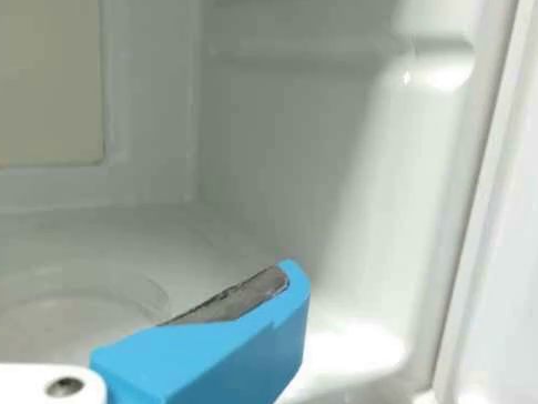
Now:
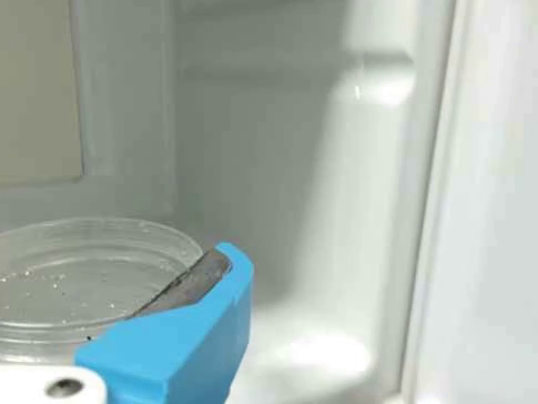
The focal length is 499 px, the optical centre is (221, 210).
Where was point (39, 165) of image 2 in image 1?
[59, 145]
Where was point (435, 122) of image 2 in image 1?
[489, 111]
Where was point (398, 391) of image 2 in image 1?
[430, 386]
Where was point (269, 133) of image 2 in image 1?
[302, 121]
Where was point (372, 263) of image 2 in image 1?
[412, 254]
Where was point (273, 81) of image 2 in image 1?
[310, 67]
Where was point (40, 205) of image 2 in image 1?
[58, 186]
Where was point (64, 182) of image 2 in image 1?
[84, 164]
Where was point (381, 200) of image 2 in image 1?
[426, 189]
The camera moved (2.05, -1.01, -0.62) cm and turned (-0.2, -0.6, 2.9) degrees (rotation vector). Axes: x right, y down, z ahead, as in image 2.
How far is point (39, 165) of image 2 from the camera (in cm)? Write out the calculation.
Same point in image 1: (59, 145)
Lens distortion: small
With the camera's turn undone = (59, 145) rotated by (0.2, 0.6, -2.9) degrees = (62, 152)
Shift in x = 62 − 39 = 23 px
Pixels from centre = 62 − 221 = -159 px
Depth = (focal length × move right − pixels from centre × move ahead) ÷ shift = (499 × 2.05 − (-159) × (-0.62)) ÷ 23 = (1022.95 − 98.58) ÷ 23 = 924.37 ÷ 23 = 40.2 cm
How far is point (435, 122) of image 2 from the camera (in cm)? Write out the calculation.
Same point in image 1: (489, 111)
Lens distortion: small
With the camera's turn undone = (489, 111) rotated by (0.2, 0.6, -2.9) degrees = (491, 95)
Shift in x = 491 − 435 = 56 px
Pixels from centre = 491 − 221 = 270 px
Depth = (focal length × move right − pixels from centre × move ahead) ÷ shift = (499 × 2.05 − 270 × (-0.62)) ÷ 56 = (1022.95 − (-167.4)) ÷ 56 = 1190.35 ÷ 56 = 21.3 cm
